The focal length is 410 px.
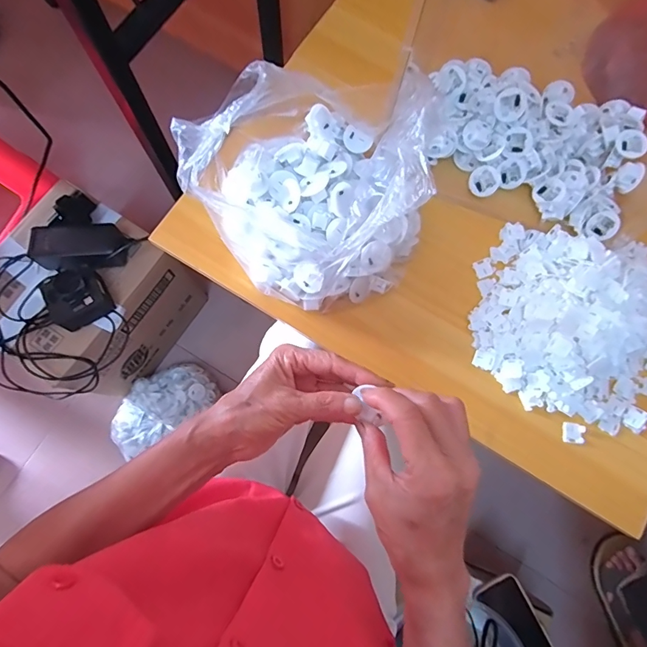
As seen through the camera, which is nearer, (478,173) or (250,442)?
(250,442)

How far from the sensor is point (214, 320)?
984mm

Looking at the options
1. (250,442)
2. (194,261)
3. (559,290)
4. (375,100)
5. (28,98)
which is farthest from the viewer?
(28,98)

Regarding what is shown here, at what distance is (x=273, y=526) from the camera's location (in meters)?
0.384

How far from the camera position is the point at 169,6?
1.828 ft

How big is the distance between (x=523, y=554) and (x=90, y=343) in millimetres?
927

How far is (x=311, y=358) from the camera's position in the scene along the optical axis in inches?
12.29

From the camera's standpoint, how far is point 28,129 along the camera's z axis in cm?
110.0

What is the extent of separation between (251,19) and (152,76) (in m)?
0.237

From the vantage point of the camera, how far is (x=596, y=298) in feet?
1.413

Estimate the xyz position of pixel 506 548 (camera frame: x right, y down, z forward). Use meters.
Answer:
(0.379, 0.467, 0.855)

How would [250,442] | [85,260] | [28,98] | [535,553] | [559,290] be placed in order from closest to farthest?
[250,442], [559,290], [85,260], [535,553], [28,98]

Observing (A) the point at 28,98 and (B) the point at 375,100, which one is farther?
(A) the point at 28,98

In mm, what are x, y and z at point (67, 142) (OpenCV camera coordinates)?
(-841, -594, 1353)

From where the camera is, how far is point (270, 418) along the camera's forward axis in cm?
29.3

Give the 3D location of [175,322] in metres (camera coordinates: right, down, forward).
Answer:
(-0.319, -0.002, 0.889)

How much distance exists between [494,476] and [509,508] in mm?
81

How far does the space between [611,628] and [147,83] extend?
1.282m

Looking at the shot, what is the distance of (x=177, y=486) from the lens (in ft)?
1.015

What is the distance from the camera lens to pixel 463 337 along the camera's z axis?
0.444 metres

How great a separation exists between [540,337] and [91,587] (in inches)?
16.64

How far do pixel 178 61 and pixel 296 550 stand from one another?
73.5cm

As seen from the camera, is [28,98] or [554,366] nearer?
[554,366]
